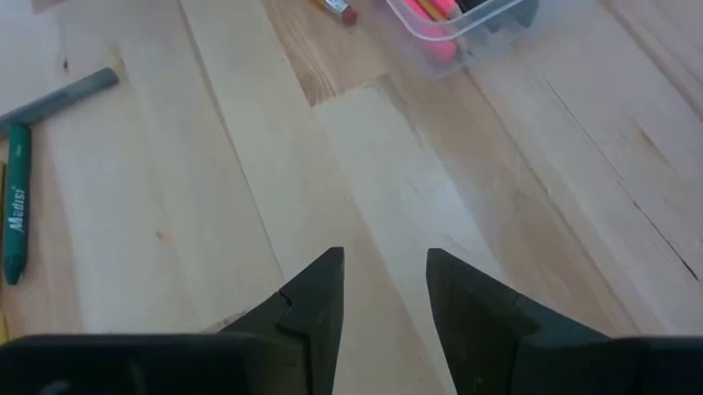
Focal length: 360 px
Can you estimate how far the point at 492,81 is from the green marker at 15,219?
[a] 88 mm
[b] 148 mm
[c] 249 mm
[d] 418 mm
Answer:
c
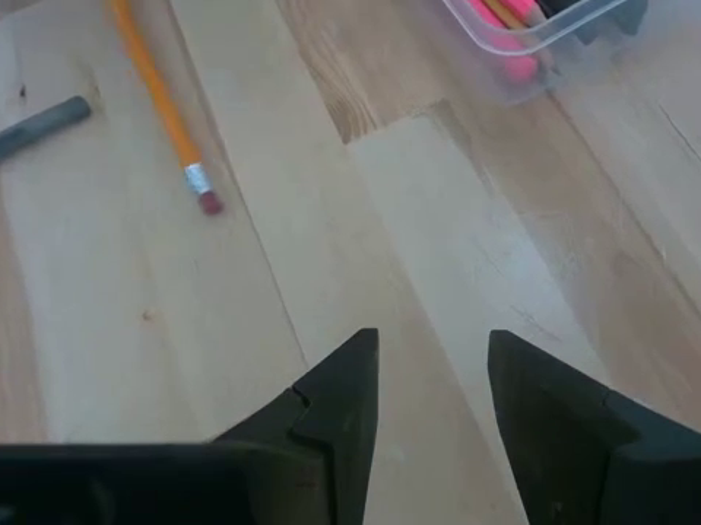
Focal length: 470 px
Can you estimate how far the point at 596,355 is from the supply box at 549,29?
[a] 116 mm
[b] 197 mm
[c] 68 mm
Answer:
a
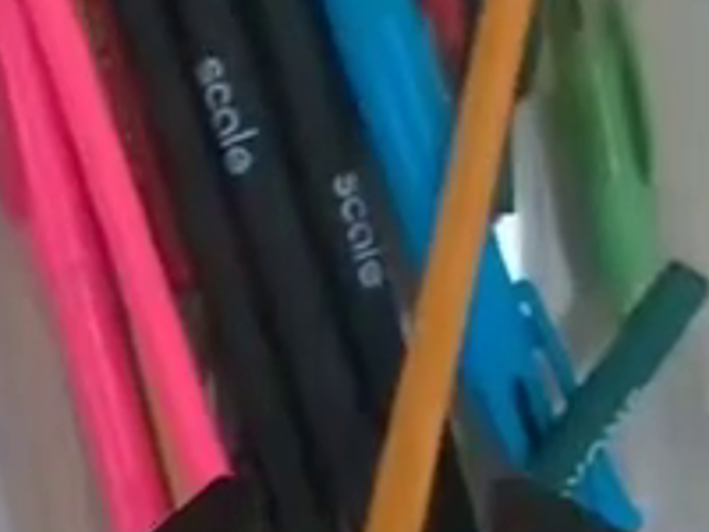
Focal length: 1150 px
Can you estimate how far the point at 448,455 is from the point at 537,438?
Answer:
14 mm
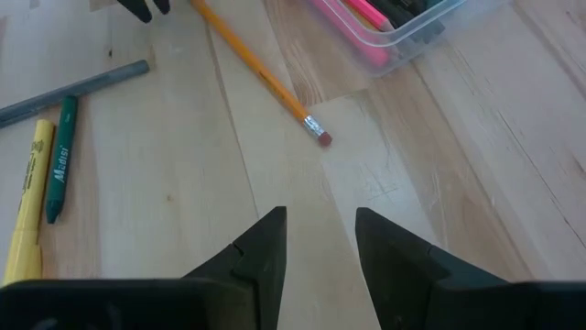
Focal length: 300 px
Can you estimate how far the green marker at 60,170 is from the point at 451,247?
[a] 237 mm
[b] 109 mm
Answer:
a
